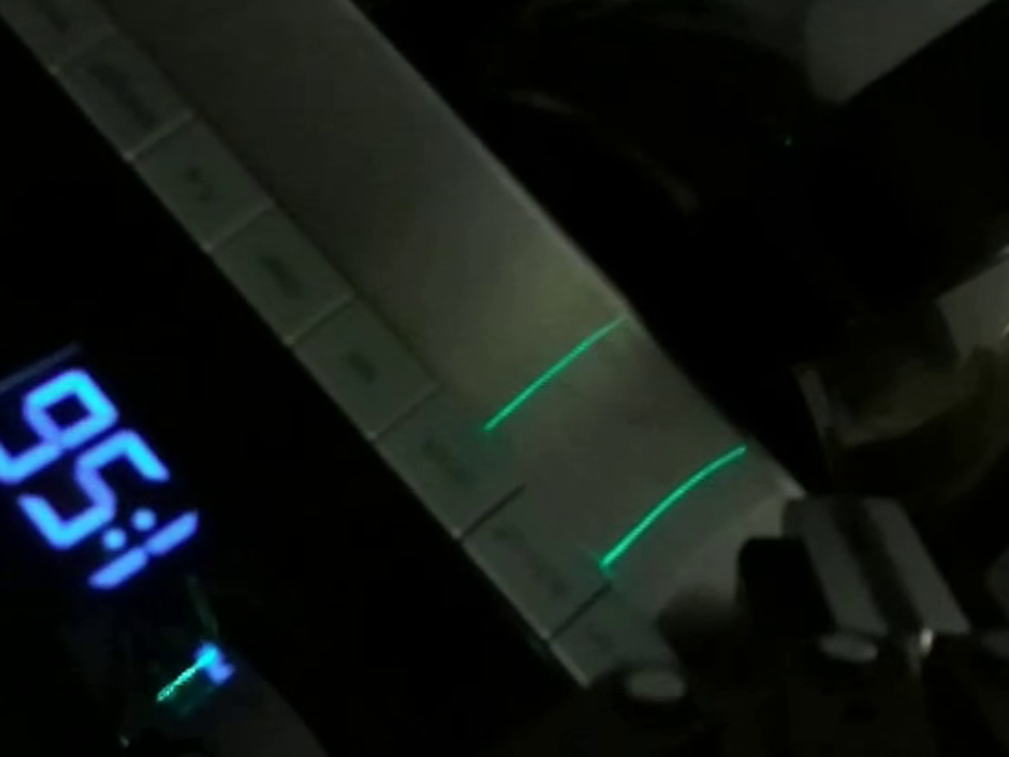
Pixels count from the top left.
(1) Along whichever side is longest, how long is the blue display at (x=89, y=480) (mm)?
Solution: 27
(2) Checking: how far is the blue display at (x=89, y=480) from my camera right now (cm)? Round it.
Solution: 15
